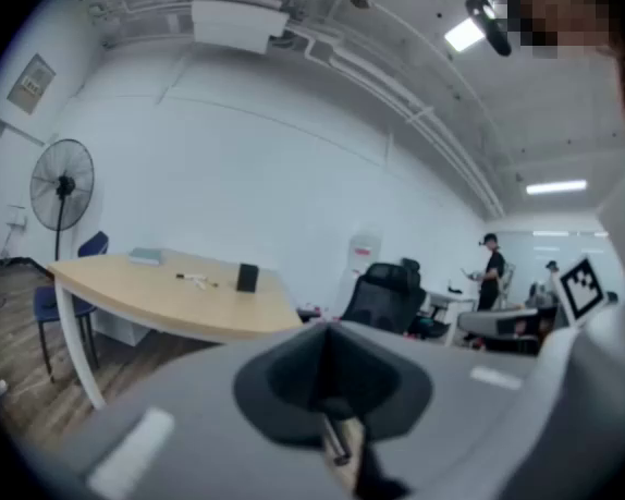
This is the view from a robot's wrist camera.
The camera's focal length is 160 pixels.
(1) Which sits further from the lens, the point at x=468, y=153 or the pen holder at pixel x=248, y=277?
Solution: the point at x=468, y=153
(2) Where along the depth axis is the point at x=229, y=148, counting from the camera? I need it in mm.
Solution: 1203 mm
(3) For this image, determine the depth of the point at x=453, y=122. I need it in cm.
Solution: 130.4 cm
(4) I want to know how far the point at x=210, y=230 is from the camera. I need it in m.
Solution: 1.226 m
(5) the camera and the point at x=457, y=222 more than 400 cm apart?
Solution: no
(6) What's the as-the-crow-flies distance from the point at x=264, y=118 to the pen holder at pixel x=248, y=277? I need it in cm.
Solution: 147.3 cm
